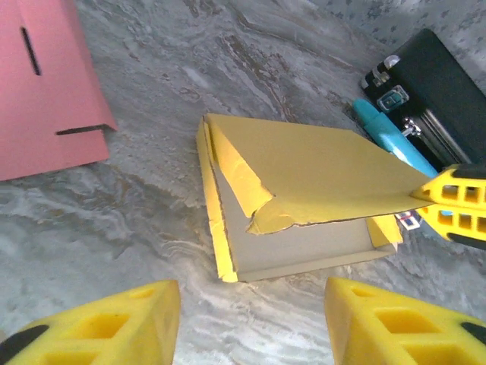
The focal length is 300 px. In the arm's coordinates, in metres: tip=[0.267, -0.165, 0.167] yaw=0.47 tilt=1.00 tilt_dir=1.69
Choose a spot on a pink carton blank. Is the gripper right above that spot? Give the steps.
Pink carton blank: at (46, 106)
Where the gripper would land: (149, 315)
Gap right in the image ≈ -0.098 m
Gap up in the image ≈ 0.133 m
Image right, in the arm's axes = (cos(yaw), sin(yaw)) = (cos(0.47), sin(0.47)) = (0.892, 0.453)
Image up, in the arm's axes = (-sin(yaw), cos(yaw)) = (-0.453, 0.892)
Move = gap right × image right + gap up × image up = -0.098 × (0.892, 0.453) + 0.133 × (-0.453, 0.892) = (-0.148, 0.074) m
Goal = tip + move = (0.267, -0.165) + (-0.148, 0.074) = (0.119, -0.091) m
Length of the move = √((-0.148)² + 0.074²) = 0.165 m
Lined up (within 0.02 m)? 0.165 ≥ 0.02, so no
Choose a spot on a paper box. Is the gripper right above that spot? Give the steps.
Paper box: at (302, 198)
Where the gripper would land: (149, 315)
Gap right in the image ≈ 0.056 m
Gap up in the image ≈ 0.060 m
Image right, in the arm's axes = (cos(yaw), sin(yaw)) = (cos(0.47), sin(0.47)) = (0.892, 0.453)
Image up, in the arm's axes = (-sin(yaw), cos(yaw)) = (-0.453, 0.892)
Move = gap right × image right + gap up × image up = 0.056 × (0.892, 0.453) + 0.060 × (-0.453, 0.892) = (0.023, 0.079) m
Goal = tip + move = (0.267, -0.165) + (0.023, 0.079) = (0.290, -0.086) m
Length of the move = √(0.023² + 0.079²) = 0.082 m
Lined up (within 0.02 m)? 0.082 ≥ 0.02, so no
